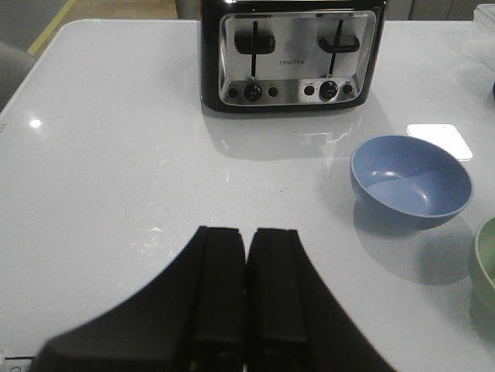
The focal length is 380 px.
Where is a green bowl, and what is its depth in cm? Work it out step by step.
Location: (483, 234)
Edge pixels: (482, 225), (482, 303)
Span in the image = 303 - 225 = 78 px
True span ~ 7.9 cm
Distance from the camera = focal length * true span / span in the image = 380 * 7.9 / 78 = 38.5 cm
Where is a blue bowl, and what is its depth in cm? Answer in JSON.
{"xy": [406, 180], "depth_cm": 49.9}
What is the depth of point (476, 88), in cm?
67.5
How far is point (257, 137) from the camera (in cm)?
56.8
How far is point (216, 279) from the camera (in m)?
0.089
